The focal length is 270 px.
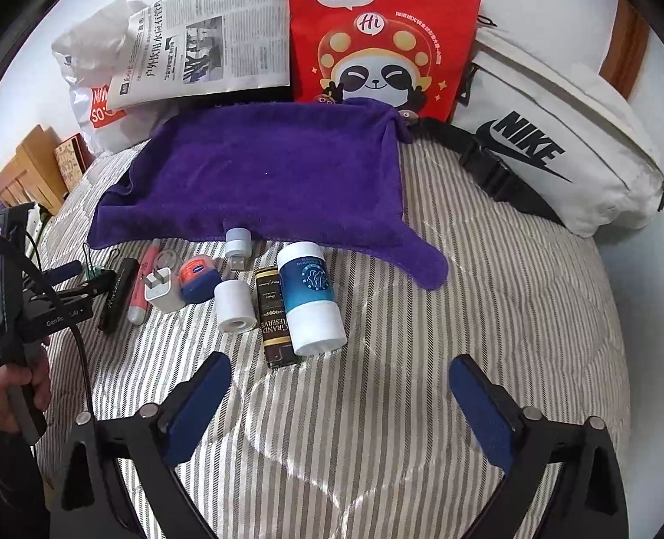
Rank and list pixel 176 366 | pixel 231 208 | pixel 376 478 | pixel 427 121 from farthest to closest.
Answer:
pixel 427 121 > pixel 231 208 > pixel 176 366 > pixel 376 478

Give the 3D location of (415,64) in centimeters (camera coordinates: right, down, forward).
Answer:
(10.2, -26.3, 25.4)

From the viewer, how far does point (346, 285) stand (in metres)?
0.21

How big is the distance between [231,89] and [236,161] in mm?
124

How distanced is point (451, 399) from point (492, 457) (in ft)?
0.37

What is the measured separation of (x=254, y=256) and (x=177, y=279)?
70 mm

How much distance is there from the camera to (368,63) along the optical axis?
0.868 ft

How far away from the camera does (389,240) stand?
0.659 ft

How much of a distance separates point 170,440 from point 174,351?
14.8 cm

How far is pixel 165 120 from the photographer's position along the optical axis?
1.167ft

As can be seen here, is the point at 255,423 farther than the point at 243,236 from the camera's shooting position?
No

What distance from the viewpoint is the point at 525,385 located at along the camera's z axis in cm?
16.3

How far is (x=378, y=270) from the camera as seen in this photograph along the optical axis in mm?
217

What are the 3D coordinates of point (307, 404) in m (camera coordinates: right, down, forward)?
(-0.017, 0.091, 0.164)

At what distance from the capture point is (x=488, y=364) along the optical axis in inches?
6.90

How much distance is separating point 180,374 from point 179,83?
1.192 ft

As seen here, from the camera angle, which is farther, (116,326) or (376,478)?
(116,326)

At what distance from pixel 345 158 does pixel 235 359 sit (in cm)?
23.7

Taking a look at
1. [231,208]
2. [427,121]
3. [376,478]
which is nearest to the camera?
[376,478]

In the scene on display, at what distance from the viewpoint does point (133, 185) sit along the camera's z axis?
0.25 meters

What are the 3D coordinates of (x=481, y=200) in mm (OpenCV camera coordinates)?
(174, -82, 270)

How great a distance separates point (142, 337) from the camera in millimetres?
185

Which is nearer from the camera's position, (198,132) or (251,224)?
(251,224)
